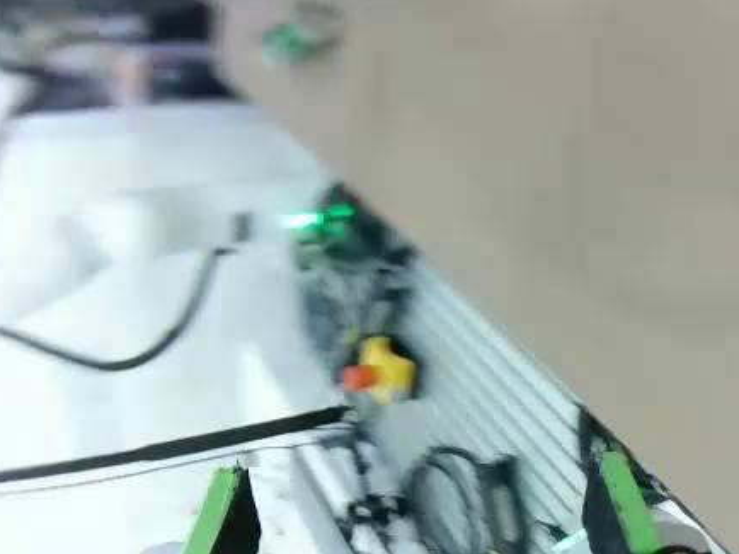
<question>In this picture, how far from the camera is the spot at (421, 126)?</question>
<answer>53.7 centimetres</answer>
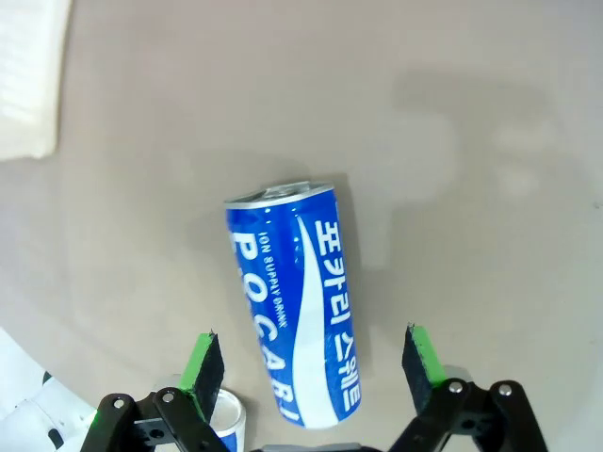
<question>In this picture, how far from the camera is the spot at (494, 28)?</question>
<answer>12.0 centimetres</answer>
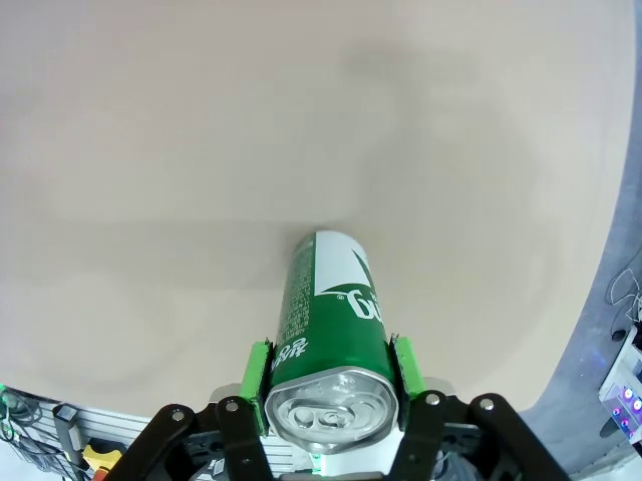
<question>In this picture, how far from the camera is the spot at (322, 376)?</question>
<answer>11.1 centimetres</answer>
